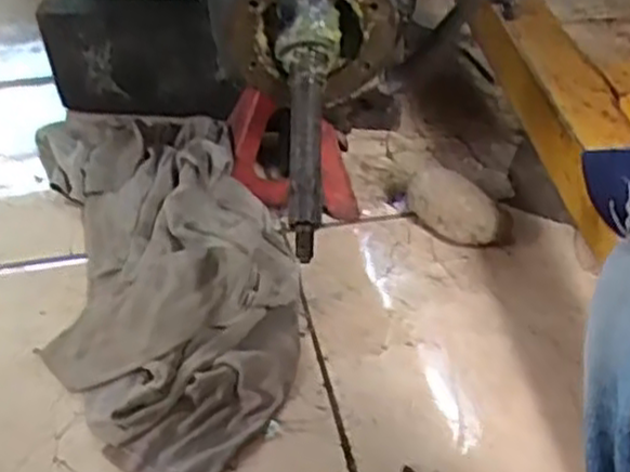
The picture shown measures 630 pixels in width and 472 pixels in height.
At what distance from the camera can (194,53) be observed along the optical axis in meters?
1.02

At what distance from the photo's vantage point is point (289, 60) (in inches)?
27.23

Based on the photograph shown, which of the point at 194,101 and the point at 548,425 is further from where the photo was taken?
the point at 194,101

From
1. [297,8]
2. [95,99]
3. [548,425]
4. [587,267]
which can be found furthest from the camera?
[95,99]

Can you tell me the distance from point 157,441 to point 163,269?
0.17m

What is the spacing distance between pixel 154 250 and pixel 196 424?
0.21 meters

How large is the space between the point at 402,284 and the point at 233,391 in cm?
22.5

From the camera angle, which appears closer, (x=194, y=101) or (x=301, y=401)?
(x=301, y=401)

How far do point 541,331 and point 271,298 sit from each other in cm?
27.7

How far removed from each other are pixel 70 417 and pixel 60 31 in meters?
0.49

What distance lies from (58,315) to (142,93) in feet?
1.14

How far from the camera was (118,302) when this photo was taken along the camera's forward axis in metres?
0.81

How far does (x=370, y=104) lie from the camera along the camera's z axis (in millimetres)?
772

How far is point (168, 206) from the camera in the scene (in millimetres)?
894

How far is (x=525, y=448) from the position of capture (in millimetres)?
756

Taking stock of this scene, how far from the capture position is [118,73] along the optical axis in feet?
3.42

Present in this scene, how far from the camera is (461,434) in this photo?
2.501 feet

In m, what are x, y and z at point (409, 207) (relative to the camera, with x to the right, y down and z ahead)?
(0.108, -0.033, 0.957)

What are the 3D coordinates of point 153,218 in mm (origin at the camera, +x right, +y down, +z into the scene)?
(-175, -19, 898)

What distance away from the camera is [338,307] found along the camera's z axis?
2.852 ft

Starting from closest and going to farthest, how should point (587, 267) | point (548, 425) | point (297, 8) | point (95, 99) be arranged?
point (297, 8), point (548, 425), point (587, 267), point (95, 99)

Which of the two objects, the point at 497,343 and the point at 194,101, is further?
the point at 194,101

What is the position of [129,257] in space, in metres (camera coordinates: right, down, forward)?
(-0.197, 0.022, 0.879)
